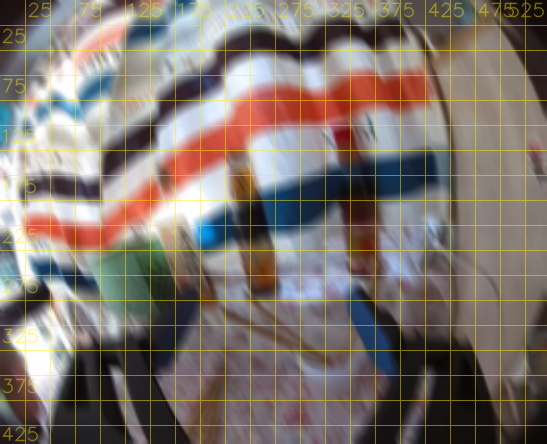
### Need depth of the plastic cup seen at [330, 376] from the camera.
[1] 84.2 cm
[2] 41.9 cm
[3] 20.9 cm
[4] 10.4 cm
3

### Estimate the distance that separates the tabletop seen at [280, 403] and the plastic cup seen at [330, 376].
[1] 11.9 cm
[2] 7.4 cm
1

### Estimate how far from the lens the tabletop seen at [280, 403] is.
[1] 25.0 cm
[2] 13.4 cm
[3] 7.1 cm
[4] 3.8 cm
1

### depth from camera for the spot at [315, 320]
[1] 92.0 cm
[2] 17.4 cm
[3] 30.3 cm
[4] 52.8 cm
3

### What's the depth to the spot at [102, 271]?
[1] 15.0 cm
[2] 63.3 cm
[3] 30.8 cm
3

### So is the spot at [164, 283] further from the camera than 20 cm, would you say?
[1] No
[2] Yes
2

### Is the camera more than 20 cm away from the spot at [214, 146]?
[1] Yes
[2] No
1

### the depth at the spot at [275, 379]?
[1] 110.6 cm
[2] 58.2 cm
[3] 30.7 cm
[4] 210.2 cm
3

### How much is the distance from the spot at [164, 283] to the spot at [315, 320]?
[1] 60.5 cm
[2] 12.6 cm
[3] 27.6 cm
3

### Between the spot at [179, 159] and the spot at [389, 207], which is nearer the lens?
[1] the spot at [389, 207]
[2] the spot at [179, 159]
1

